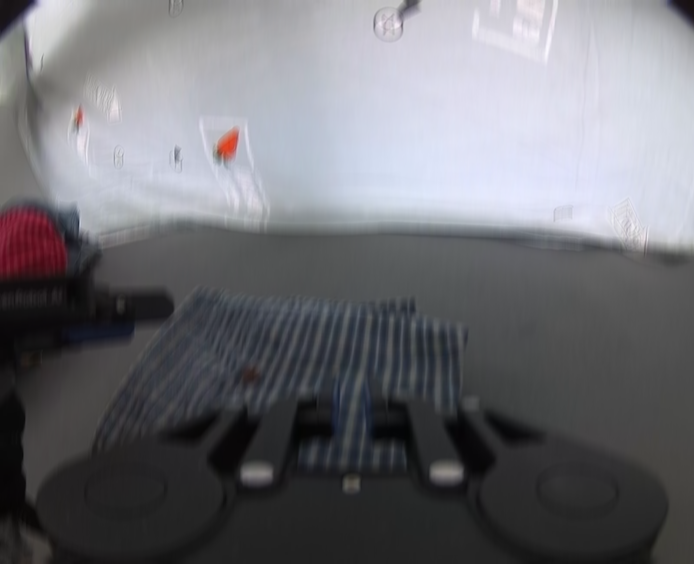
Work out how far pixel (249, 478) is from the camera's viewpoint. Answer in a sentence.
Relative to the camera, pixel (249, 478) sits at a depth of 5.2 centimetres.
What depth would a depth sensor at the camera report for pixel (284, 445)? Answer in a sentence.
In this image, the depth of pixel (284, 445) is roughly 6.5 centimetres.
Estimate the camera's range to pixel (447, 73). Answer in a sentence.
From the viewpoint of this photo, pixel (447, 73) is 25.6 centimetres away.
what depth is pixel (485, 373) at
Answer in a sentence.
Along the camera's viewing axis, pixel (485, 373) is 26.2 centimetres out.
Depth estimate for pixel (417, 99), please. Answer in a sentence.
The distance between the camera and pixel (417, 99) comes out to 28.6 centimetres.
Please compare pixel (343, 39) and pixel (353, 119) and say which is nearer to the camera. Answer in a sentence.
Comparing pixel (343, 39) with pixel (353, 119), the nearer to the camera is pixel (343, 39).
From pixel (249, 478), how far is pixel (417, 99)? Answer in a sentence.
Going straight from pixel (249, 478) to pixel (417, 99) covers 34.7 centimetres.
